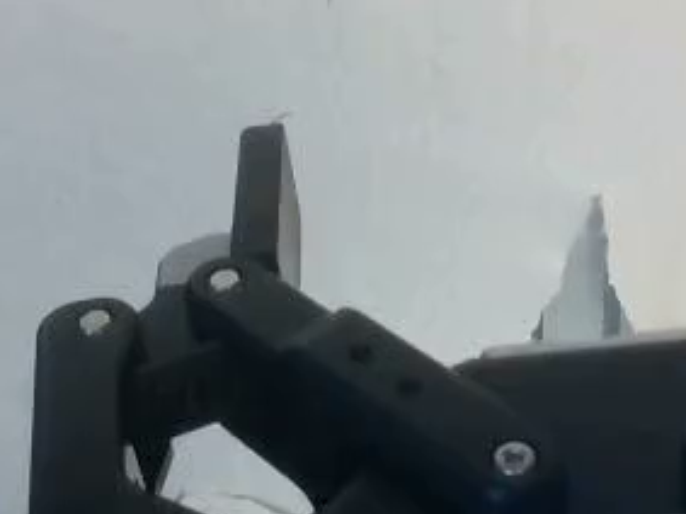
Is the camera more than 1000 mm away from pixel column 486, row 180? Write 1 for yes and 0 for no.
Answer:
0
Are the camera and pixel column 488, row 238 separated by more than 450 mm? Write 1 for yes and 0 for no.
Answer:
1
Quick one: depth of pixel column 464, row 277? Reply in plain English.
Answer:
It's about 745 mm away.
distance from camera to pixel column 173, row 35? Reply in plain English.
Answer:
The depth is 648 mm.
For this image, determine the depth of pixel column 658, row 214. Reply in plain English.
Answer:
Roughly 709 mm from the viewpoint.
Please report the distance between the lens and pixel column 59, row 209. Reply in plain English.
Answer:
723 mm, roughly.
